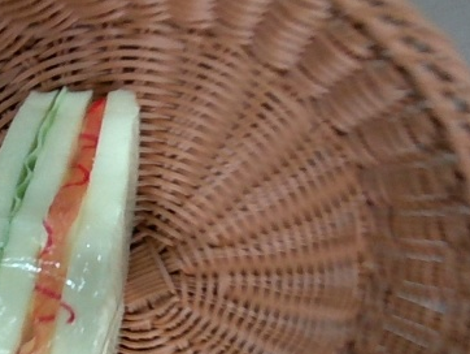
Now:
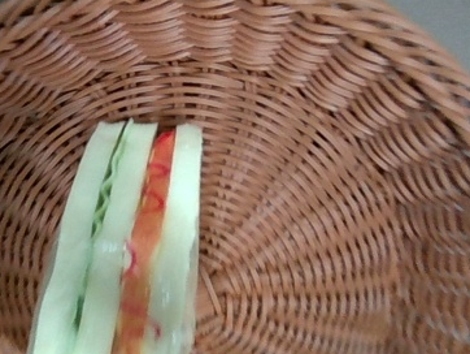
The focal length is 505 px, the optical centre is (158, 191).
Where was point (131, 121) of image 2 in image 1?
[65, 90]
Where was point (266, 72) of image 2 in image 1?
[208, 29]
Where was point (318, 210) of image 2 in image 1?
[274, 177]
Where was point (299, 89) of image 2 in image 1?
[245, 47]
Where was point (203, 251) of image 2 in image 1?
[150, 227]
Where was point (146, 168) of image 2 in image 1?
[76, 139]
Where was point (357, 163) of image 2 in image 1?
[313, 125]
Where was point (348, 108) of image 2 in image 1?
[298, 64]
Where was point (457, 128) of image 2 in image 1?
[413, 75]
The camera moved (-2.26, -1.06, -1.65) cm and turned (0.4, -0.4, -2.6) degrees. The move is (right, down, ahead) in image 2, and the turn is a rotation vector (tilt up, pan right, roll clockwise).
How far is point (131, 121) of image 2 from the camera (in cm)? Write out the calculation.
Match in image 1: (65, 90)
Lens distortion: small
With the camera's turn undone = (65, 90) rotated by (-0.4, 0.4, 2.6) degrees = (73, 90)
Shift in x = 73 − 131 = -58 px
Pixels from centre = 73 − 158 = -85 px
Depth = (focal length × move right − pixels from centre × move ahead) / shift = (505 × (-2.26) − (-85) × (-1.65)) / (-58) = (-1141.3 − 140.25) / (-58) = -1281.55 / (-58) = 22.1 cm
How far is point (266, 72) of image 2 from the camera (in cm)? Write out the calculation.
Match in image 1: (208, 29)
Lens distortion: small
With the camera's turn undone = (208, 29) rotated by (-0.4, 0.4, 2.6) degrees = (219, 35)
Shift in x = 219 − 266 = -47 px
Pixels from centre = 219 − 158 = 61 px
Depth = (focal length × move right − pixels from centre × move ahead) / shift = (505 × (-2.26) − 61 × (-1.65)) / (-47) = (-1141.3 − (-100.65)) / (-47) = -1040.65 / (-47) = 22.1 cm
